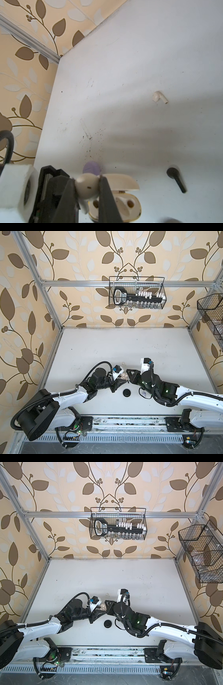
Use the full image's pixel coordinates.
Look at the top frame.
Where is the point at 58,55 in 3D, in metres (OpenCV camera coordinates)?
(-0.321, -0.319, 0.754)

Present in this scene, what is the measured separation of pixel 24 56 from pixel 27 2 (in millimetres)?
232

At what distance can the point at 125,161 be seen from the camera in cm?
28.6

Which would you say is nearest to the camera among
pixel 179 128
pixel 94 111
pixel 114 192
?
pixel 114 192

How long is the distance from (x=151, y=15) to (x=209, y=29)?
15.8 cm

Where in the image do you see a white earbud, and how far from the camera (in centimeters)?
(85,187), 8.6 centimeters

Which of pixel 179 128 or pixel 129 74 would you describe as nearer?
pixel 179 128

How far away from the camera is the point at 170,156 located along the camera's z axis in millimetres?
243

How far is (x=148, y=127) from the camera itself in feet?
0.921

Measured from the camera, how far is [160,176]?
0.791ft

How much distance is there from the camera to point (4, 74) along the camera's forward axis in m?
0.539

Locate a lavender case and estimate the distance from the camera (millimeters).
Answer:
(92, 167), 307 millimeters

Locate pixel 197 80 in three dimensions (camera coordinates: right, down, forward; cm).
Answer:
(14.0, -4.9, 25.6)

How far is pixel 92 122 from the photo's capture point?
0.386 m

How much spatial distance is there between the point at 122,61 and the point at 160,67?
0.118 meters

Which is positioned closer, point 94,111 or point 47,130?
point 94,111

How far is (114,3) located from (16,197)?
2.021 ft

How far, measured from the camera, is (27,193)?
0.313ft

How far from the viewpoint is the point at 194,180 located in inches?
8.50
